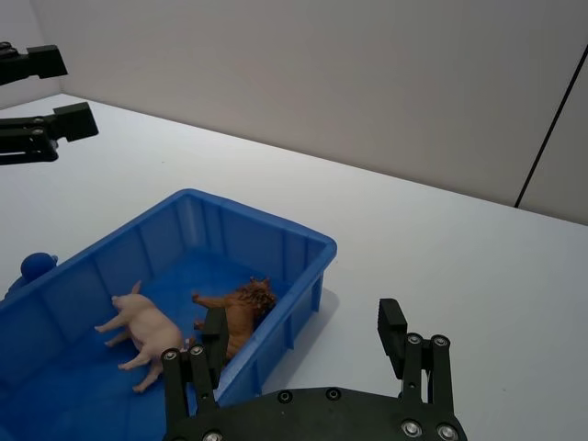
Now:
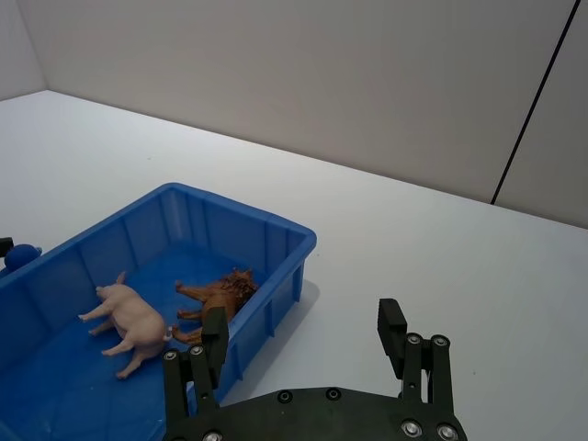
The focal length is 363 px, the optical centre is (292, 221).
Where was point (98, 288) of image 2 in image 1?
[114, 297]
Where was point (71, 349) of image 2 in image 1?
[87, 361]
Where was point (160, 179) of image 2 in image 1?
[175, 185]
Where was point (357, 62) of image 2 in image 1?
[375, 62]
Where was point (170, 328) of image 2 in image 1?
[187, 340]
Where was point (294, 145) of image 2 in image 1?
[309, 147]
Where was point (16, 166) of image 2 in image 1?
[33, 171]
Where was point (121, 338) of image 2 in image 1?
[138, 351]
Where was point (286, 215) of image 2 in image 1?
[302, 220]
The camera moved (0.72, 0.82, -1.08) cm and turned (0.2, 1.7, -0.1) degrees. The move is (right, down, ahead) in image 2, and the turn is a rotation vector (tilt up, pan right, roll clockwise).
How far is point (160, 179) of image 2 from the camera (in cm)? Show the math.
In image 1: (175, 185)
Lens distortion: small
With the camera's turn undone = (175, 185) rotated by (-0.2, -1.7, 0.1) degrees = (163, 186)
Parallax in y = 186 - 179 = 7 px, too small to triangulate
Estimated depth: about 53.2 cm
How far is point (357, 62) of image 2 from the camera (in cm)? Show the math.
In image 1: (375, 62)
Lens distortion: small
With the camera's turn undone = (375, 62) rotated by (-0.2, -1.7, 0.1) degrees = (364, 65)
Parallax in x = 364 - 357 = 7 px, too small to triangulate
Estimated depth: about 50.2 cm
